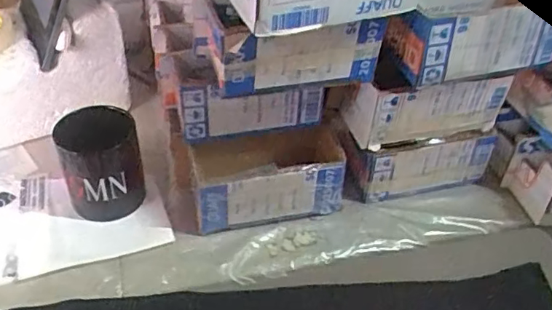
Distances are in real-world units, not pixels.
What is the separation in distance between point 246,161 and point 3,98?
295 mm

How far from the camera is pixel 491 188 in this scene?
663 millimetres

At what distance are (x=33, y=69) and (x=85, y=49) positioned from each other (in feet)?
0.206

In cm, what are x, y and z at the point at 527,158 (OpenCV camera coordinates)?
(28.1, 0.4, 62.5)

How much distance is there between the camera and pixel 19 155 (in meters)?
0.693

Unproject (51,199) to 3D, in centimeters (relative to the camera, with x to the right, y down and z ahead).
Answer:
(-25.1, 4.9, 62.5)

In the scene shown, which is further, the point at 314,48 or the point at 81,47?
the point at 81,47

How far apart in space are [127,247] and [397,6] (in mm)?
352

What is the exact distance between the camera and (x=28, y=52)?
0.648 m

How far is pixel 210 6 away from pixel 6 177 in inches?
13.19

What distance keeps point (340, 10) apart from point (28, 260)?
0.385 meters

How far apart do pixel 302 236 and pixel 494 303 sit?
24.5cm

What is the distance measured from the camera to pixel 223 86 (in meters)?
0.508

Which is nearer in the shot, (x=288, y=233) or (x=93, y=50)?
(x=288, y=233)

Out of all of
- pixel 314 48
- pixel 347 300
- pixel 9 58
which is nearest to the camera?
pixel 347 300

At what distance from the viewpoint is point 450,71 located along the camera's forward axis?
0.538 m

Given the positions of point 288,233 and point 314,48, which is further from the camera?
point 288,233

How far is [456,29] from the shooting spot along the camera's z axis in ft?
1.644

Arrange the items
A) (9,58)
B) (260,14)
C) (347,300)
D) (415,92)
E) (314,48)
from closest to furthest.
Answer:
1. (347,300)
2. (260,14)
3. (314,48)
4. (415,92)
5. (9,58)

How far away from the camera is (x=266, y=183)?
56.9 cm

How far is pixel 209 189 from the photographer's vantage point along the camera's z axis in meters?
0.549

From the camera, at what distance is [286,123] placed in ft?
1.978

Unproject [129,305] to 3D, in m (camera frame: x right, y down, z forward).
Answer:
(-0.100, 0.103, 0.381)
